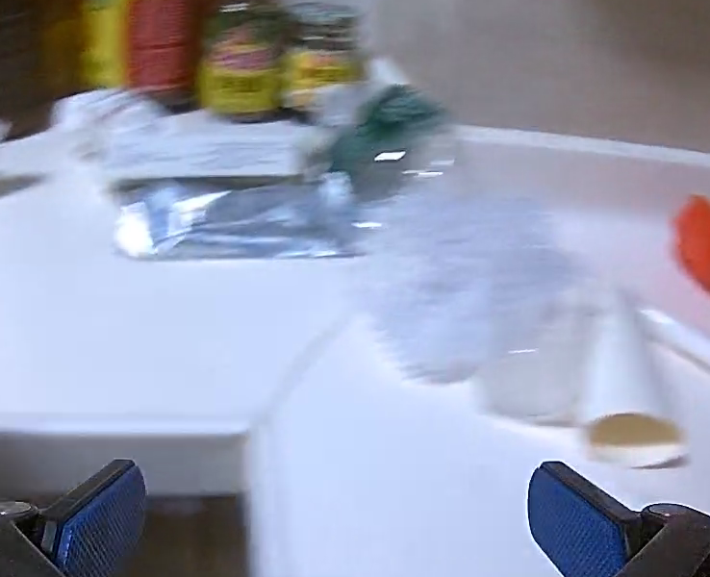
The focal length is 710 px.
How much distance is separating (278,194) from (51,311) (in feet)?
0.48

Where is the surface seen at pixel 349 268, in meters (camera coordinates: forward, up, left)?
(0.402, 0.011, 0.003)

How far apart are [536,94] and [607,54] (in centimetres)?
5.9

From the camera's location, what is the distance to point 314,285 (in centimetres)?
38.4

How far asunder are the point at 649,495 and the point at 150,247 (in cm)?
28.4

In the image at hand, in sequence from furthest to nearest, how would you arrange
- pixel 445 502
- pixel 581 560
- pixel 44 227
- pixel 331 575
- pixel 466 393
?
pixel 44 227
pixel 466 393
pixel 445 502
pixel 331 575
pixel 581 560

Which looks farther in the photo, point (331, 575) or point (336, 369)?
point (336, 369)

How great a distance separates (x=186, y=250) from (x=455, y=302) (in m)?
0.15

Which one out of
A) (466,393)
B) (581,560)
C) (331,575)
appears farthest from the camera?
(466,393)

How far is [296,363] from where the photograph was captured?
32.6 centimetres

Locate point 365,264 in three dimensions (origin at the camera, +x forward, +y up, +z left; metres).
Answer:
(0.409, 0.013, -0.006)

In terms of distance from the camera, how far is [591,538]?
0.366 ft

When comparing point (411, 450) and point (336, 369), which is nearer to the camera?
point (411, 450)

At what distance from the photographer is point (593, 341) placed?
0.32 meters

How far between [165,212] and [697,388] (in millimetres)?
304

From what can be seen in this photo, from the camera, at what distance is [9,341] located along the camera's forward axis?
31.3 centimetres

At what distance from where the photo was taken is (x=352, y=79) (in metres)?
0.59

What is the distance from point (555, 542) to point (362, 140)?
1.204 feet

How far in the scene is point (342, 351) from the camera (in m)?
0.34

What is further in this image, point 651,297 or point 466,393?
point 651,297

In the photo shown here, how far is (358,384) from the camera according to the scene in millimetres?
318

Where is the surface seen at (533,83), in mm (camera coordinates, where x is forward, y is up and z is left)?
(454, 136, -118)

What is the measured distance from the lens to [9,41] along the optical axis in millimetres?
488
